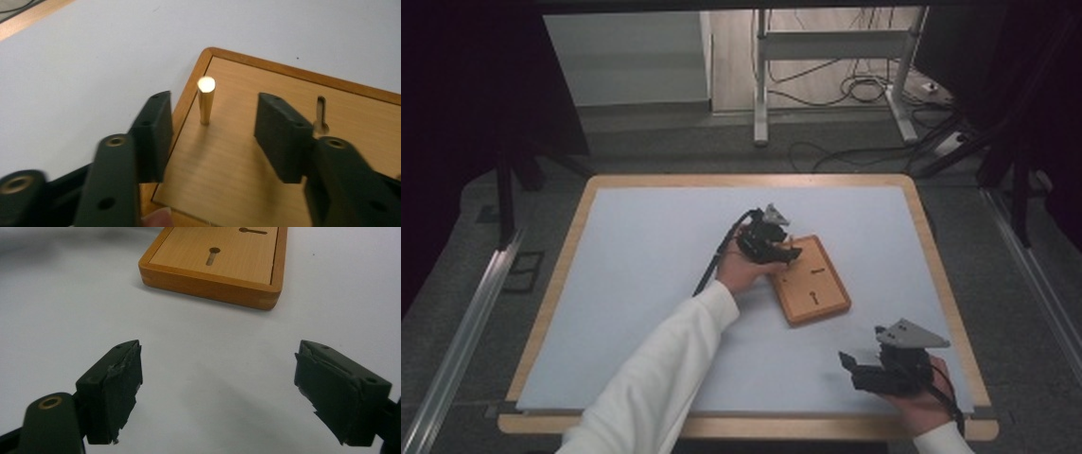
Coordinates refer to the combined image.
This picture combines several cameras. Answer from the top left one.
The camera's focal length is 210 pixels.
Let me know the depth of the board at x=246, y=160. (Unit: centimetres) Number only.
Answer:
12.0
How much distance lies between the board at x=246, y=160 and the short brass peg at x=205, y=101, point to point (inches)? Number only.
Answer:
1.8
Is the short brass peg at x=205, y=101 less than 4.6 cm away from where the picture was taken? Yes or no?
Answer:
no
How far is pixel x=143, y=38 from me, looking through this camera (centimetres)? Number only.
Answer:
19.0
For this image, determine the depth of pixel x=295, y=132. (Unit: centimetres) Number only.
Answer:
7.7
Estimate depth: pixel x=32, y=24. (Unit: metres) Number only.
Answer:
0.197
